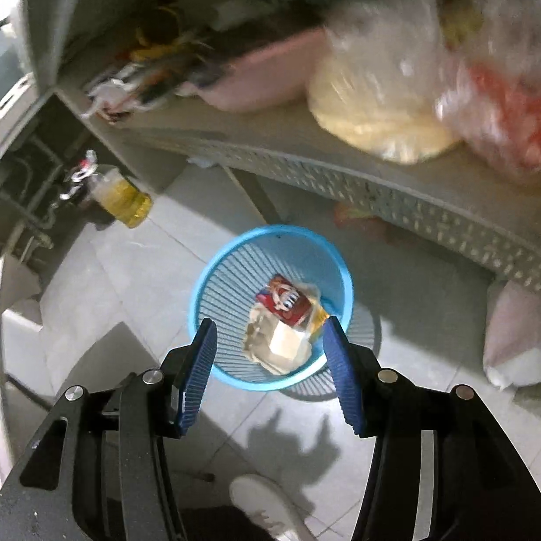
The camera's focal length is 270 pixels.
Suppose the red packet seen at <278, 296> and the bottle seen at <120, 198> traded spots. Would the red packet seen at <278, 296> then be farther from the camera than the bottle seen at <120, 198>?
A) no
B) yes
-> B
If the picture were mirrored vertically, on which side of the bottle seen at <120, 198> would the red packet seen at <278, 296> show up, right or left?
A) left
B) right
-> B
Zoomed in at the top of this image and scrolling down, which of the bottle seen at <120, 198> or the red packet seen at <278, 296> comes into view first?
A) the red packet
B) the bottle
-> B
If a wiper moved leftward across the whole photo, which would it pass later, the red packet seen at <278, 296> or the bottle seen at <120, 198>?
A) the bottle
B) the red packet
-> A
If the two objects were slid sideways until they lined up along the camera's line of sight, which would be blocked from view, the bottle seen at <120, 198> or the red packet seen at <278, 296>?
A) the bottle
B) the red packet
-> A
Scanning this photo from top to bottom, which do you reach first, the bottle seen at <120, 198> or the red packet seen at <278, 296>?
A) the red packet
B) the bottle
-> B
